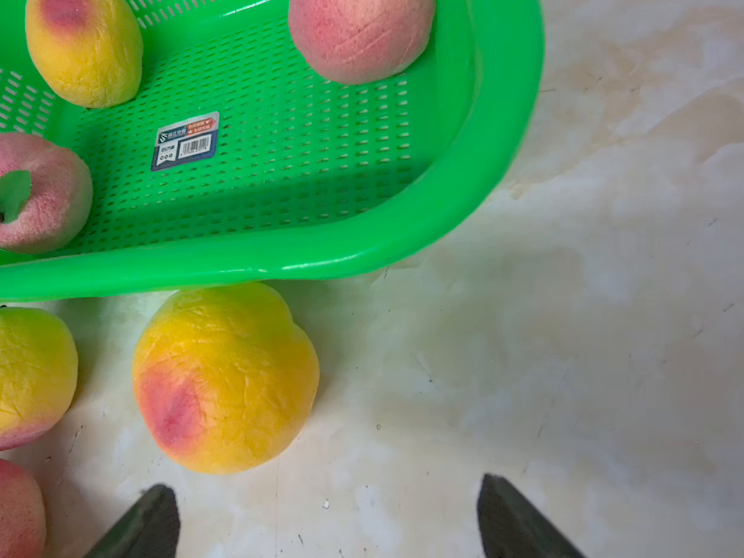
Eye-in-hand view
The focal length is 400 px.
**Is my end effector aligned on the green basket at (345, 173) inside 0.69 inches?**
no

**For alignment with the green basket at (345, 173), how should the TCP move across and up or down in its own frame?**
0.4 inches right and 1.3 inches up

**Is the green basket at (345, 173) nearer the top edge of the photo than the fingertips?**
yes

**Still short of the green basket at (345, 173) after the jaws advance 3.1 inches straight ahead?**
yes

